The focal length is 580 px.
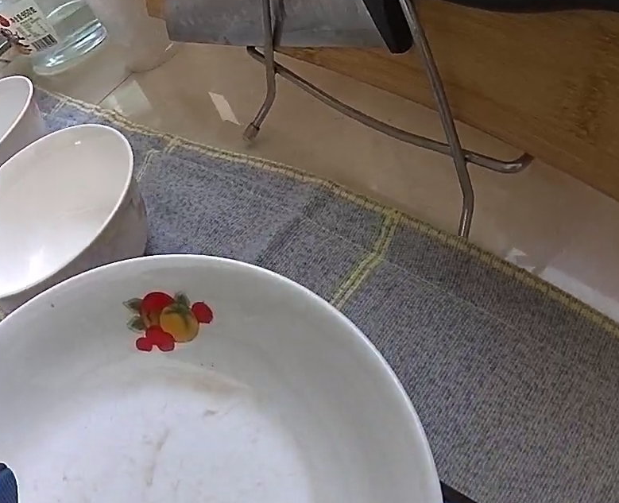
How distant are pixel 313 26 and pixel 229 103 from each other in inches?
4.82

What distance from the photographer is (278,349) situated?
0.496 feet

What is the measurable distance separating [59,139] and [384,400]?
0.251 m

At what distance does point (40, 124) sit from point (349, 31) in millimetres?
228

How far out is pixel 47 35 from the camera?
44.7 centimetres

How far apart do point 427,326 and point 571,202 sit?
94 millimetres

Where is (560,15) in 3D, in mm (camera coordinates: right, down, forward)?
(85, -79, 173)

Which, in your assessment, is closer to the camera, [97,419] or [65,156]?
[97,419]

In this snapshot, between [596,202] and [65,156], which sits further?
[65,156]

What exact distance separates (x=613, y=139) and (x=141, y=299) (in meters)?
0.162

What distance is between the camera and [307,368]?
145mm

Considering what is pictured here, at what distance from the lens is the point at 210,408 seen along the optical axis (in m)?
0.159

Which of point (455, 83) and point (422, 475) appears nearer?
point (422, 475)

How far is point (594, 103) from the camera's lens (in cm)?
17.9

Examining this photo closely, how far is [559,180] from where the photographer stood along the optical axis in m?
0.265

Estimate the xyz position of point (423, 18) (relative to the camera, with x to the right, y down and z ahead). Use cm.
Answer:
(4.6, -8.9, 21.2)

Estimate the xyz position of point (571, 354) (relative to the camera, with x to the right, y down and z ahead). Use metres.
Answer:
(0.104, 0.036, 0.213)

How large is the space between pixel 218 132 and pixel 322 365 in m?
0.237

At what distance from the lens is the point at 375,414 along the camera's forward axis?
128 millimetres

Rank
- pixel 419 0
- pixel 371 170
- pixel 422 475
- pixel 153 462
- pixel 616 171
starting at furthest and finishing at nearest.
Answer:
1. pixel 371 170
2. pixel 419 0
3. pixel 616 171
4. pixel 153 462
5. pixel 422 475

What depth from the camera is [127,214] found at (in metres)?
0.258

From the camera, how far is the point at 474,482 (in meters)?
0.193

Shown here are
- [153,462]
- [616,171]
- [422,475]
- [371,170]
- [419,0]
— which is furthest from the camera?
[371,170]
